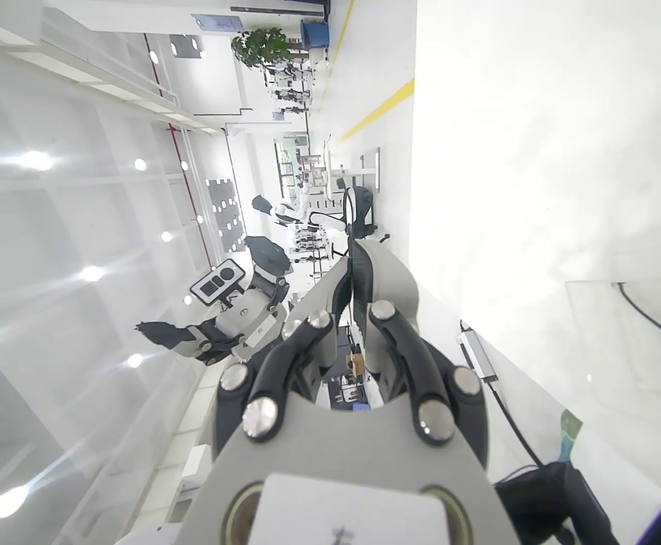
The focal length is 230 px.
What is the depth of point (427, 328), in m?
1.938
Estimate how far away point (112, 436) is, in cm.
354.1
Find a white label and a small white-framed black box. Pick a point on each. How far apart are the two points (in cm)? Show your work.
White label: pixel (299, 510), depth: about 4.2 cm
Small white-framed black box: pixel (214, 286), depth: about 29.9 cm
Difference in the image plane: about 16.8 cm
Depth difference = 29.9 - 4.2 = 25.7 cm
Total distance = sqrt(difference in the image plane^2 + depth difference^2) = sqrt(16.8^2 + 25.7^2) = 30.7 cm
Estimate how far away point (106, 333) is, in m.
3.668
